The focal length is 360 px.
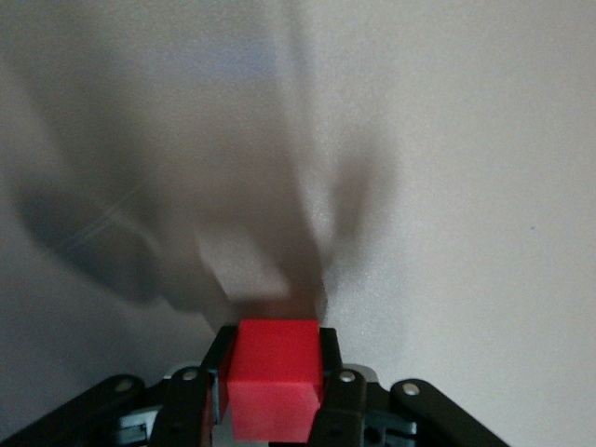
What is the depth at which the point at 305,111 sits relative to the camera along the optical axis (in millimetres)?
121

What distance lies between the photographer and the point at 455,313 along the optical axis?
166mm

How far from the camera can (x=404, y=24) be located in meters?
0.110

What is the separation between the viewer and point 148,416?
0.344ft

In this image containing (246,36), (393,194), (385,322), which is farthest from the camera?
(385,322)

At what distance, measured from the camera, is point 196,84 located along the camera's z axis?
0.115 metres

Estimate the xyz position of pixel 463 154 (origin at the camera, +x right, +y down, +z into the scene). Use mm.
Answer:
(59, -27, 131)

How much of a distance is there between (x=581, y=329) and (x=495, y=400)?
0.058 metres

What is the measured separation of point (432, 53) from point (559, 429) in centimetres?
22.8

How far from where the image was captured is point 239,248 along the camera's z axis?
14.3cm

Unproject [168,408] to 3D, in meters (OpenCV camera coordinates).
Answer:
(-0.035, 0.047, 0.093)

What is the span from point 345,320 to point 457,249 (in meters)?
0.058

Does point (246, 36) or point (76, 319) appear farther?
point (76, 319)

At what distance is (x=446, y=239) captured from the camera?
14.8cm

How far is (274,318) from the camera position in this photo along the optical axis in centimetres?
16.0

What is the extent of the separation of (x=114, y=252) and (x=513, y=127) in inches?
6.17

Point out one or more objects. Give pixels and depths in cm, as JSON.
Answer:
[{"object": "small bright red plastic cube", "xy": [276, 387], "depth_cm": 12.7}]

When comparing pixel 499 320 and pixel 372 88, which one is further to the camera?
pixel 499 320
